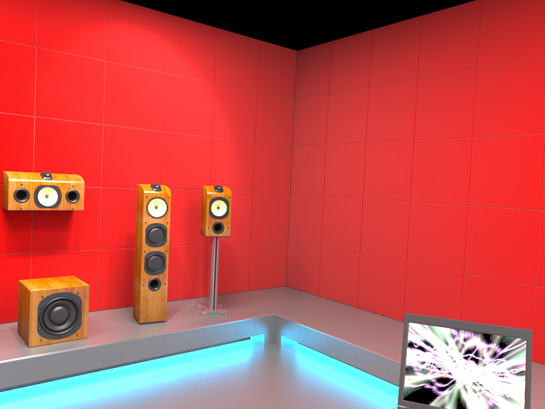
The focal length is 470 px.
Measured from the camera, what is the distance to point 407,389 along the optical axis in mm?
1356

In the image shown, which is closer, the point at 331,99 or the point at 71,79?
the point at 71,79

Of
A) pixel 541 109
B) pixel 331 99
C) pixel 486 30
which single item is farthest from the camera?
pixel 331 99

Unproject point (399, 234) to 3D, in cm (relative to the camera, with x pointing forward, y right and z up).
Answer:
(395, 107, -25)

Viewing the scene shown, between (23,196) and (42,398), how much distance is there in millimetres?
1343

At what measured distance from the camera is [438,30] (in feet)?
12.1

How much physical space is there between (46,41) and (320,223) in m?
2.82

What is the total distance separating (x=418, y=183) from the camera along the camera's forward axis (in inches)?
150

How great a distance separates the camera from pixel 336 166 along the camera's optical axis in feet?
14.8

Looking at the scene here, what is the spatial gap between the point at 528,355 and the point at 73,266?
3283mm

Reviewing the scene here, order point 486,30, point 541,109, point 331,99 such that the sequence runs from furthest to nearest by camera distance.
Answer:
1. point 331,99
2. point 486,30
3. point 541,109

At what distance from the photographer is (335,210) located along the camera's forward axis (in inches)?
178

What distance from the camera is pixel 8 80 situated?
3316 millimetres

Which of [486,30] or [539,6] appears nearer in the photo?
[539,6]

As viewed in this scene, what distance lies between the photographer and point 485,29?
3.39 metres

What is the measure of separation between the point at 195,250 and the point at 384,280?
5.61ft

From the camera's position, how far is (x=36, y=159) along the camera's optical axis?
346cm

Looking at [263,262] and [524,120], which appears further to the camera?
[263,262]

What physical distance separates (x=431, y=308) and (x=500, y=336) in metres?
2.52

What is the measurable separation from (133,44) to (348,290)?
2847mm

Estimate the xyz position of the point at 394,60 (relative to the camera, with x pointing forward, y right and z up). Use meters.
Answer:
(4.00, 1.04, 1.22)

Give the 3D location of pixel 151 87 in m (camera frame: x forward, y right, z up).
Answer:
(3.98, -1.02, 0.99)

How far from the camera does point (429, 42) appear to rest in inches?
148
